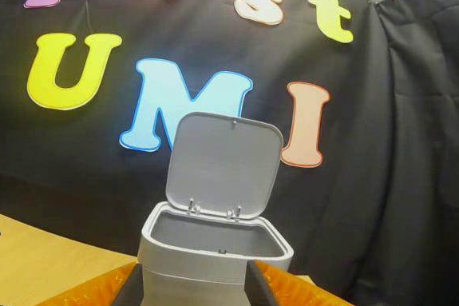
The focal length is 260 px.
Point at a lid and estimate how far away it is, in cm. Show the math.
Location: (227, 148)
Edges: (171, 156), (275, 175)
Span in pixels = sqrt((275 - 171)^2 + (175 - 156)^2) = 106 px
Real span: about 19.3 cm
Distance from the camera = focal length * real span / span in pixels = 260 * 19.3 / 106 = 47.3 cm
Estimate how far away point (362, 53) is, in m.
0.743
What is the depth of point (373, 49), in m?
0.736
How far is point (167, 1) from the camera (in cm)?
68.8
